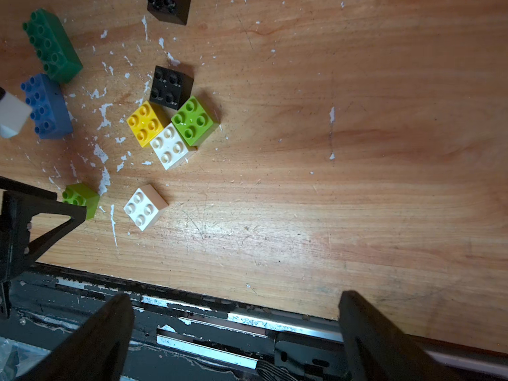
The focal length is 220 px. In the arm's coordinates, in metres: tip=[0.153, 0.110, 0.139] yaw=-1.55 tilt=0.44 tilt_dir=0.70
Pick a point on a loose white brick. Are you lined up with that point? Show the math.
Loose white brick: pixel (144, 207)
Where the gripper would land: (274, 215)
Error right in the image ~ -0.138 m
Error up in the image ~ 0.000 m
Image right, in the arm's axes = (cos(yaw), sin(yaw)) = (cos(-1.55), sin(-1.55)) = (0.021, -1.000)
Image up, in the arm's axes = (-sin(yaw), cos(yaw)) = (1.000, 0.021)
Move = error right * image right + error up * image up = -0.138 * (0.021, -1.000) + 0.000 * (1.000, 0.021) = (-0.003, 0.138) m
Goal = tip + move = (0.153, 0.110) + (-0.003, 0.138) = (0.150, 0.248) m
Distance to move = sqrt((-0.003)**2 + 0.138**2) = 0.138 m
Lined up (within 0.02 m)? 0.138 >= 0.02, so no
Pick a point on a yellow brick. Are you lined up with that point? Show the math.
Yellow brick: pixel (144, 124)
Where the gripper would land: (274, 215)
Error right in the image ~ -0.131 m
Error up in the image ~ 0.082 m
Image right, in the arm's axes = (cos(yaw), sin(yaw)) = (cos(-1.55), sin(-1.55)) = (0.021, -1.000)
Image up, in the arm's axes = (-sin(yaw), cos(yaw)) = (1.000, 0.021)
Move = error right * image right + error up * image up = -0.131 * (0.021, -1.000) + 0.082 * (1.000, 0.021) = (0.079, 0.133) m
Goal = tip + move = (0.153, 0.110) + (0.079, 0.133) = (0.232, 0.243) m
Distance to move = sqrt(0.079**2 + 0.133**2) = 0.155 m
Lined up (within 0.02 m)? 0.155 >= 0.02, so no
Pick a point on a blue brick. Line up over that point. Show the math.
Blue brick: pixel (47, 106)
Where the gripper would land: (274, 215)
Error right in the image ~ -0.256 m
Error up in the image ~ 0.101 m
Image right, in the arm's axes = (cos(yaw), sin(yaw)) = (cos(-1.55), sin(-1.55)) = (0.021, -1.000)
Image up, in the arm's axes = (-sin(yaw), cos(yaw)) = (1.000, 0.021)
Move = error right * image right + error up * image up = -0.256 * (0.021, -1.000) + 0.101 * (1.000, 0.021) = (0.096, 0.258) m
Goal = tip + move = (0.153, 0.110) + (0.096, 0.258) = (0.249, 0.368) m
Distance to move = sqrt(0.096**2 + 0.258**2) = 0.275 m
Lined up already (within 0.02 m)? 0.275 >= 0.02, so no
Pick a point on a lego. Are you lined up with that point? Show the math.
Lego: pixel (170, 144)
Where the gripper would land: (274, 215)
Error right in the image ~ -0.103 m
Error up in the image ~ 0.062 m
Image right, in the arm's axes = (cos(yaw), sin(yaw)) = (cos(-1.55), sin(-1.55)) = (0.021, -1.000)
Image up, in the arm's axes = (-sin(yaw), cos(yaw)) = (1.000, 0.021)
Move = error right * image right + error up * image up = -0.103 * (0.021, -1.000) + 0.062 * (1.000, 0.021) = (0.060, 0.104) m
Goal = tip + move = (0.153, 0.110) + (0.060, 0.104) = (0.213, 0.214) m
Distance to move = sqrt(0.060**2 + 0.104**2) = 0.120 m
Lined up (within 0.02 m)? 0.120 >= 0.02, so no
